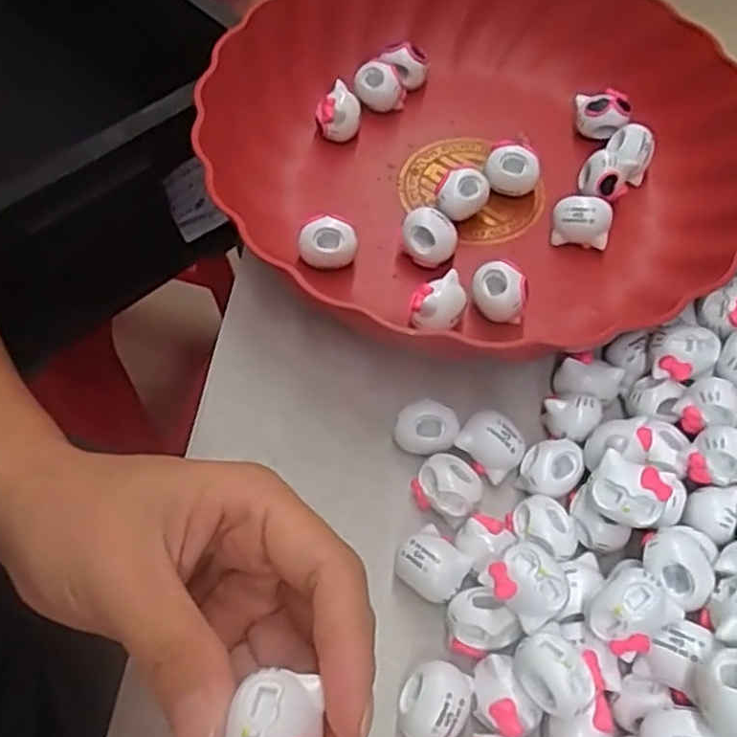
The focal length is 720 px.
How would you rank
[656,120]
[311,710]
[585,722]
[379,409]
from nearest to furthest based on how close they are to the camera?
1. [311,710]
2. [585,722]
3. [379,409]
4. [656,120]

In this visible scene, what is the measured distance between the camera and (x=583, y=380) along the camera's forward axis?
11.37 inches

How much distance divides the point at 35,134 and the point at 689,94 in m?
0.630

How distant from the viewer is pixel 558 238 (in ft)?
1.094

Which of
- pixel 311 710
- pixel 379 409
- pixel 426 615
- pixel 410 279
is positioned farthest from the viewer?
pixel 410 279

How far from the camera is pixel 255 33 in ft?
1.132

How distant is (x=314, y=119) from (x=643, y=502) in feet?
0.807

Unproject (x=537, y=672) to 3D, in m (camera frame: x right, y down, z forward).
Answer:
(0.051, 0.092, 0.212)

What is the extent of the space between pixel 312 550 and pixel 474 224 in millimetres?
216

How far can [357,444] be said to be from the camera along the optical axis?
0.948 ft

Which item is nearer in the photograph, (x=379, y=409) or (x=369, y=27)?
(x=379, y=409)

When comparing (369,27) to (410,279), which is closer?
(410,279)

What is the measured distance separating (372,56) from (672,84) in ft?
0.493

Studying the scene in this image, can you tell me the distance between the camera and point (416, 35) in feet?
1.263

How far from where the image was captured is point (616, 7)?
369 mm

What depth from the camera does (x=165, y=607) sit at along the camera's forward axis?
6.59 inches

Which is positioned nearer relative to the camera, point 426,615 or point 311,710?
point 311,710

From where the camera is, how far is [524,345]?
254mm

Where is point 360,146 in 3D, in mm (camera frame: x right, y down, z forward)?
(-4, -113, 374)

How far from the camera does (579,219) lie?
1.061 ft

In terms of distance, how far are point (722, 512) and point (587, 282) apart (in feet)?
0.415

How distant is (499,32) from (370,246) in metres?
0.146

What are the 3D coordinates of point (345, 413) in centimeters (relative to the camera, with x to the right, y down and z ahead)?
(-0.9, 1.9, 29.3)
